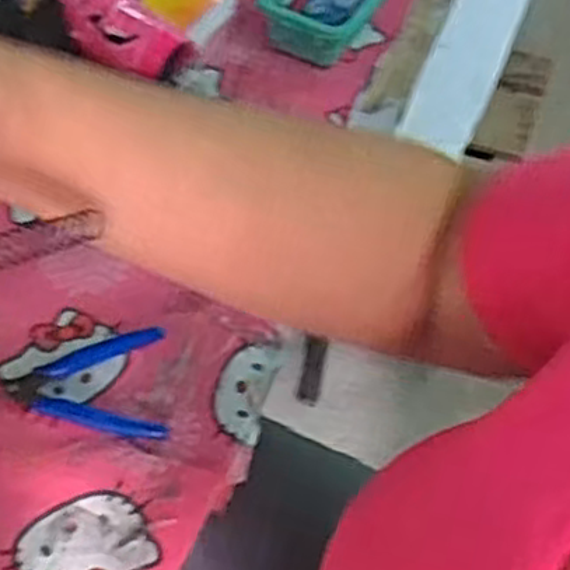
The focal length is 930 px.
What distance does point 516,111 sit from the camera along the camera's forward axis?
1.695 meters

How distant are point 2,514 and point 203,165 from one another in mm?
310

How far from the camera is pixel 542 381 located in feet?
0.969

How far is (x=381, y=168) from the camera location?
39.6 cm

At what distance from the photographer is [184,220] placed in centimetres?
37.5

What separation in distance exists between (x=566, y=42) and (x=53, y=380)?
5.029ft

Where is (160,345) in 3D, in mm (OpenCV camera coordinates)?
(-88, 43, 644)

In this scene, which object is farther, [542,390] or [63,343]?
[63,343]

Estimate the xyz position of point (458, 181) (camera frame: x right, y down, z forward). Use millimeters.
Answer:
(73, -43, 403)

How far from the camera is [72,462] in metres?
0.586

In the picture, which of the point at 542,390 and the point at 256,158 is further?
the point at 256,158

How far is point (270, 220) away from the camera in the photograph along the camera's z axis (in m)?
0.381

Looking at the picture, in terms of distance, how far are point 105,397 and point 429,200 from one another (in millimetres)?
310

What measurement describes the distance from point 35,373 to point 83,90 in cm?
31.2

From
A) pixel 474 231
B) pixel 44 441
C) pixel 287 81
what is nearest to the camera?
pixel 474 231

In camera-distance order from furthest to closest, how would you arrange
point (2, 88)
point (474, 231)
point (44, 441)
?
point (44, 441), point (474, 231), point (2, 88)

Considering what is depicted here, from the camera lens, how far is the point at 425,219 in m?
0.392

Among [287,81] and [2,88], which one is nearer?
[2,88]

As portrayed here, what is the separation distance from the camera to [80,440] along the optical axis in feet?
1.959

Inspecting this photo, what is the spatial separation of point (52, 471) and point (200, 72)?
1.183ft

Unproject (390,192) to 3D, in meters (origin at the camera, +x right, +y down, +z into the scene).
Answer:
(0.043, -0.037, 0.392)

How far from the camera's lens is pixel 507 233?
354 mm

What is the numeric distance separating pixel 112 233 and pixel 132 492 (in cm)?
25.6
